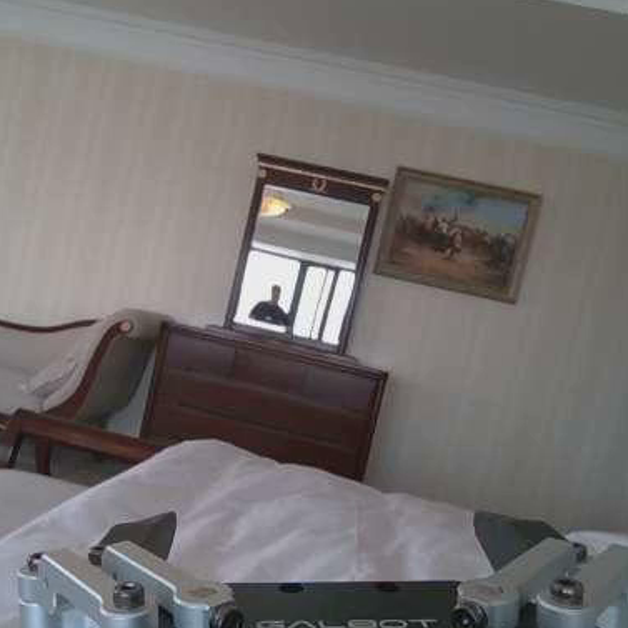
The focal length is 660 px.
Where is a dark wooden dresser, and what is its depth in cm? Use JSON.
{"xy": [290, 403], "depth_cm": 325.3}
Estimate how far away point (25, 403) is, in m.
3.109
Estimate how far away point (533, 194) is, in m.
3.559
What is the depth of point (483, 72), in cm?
333.2
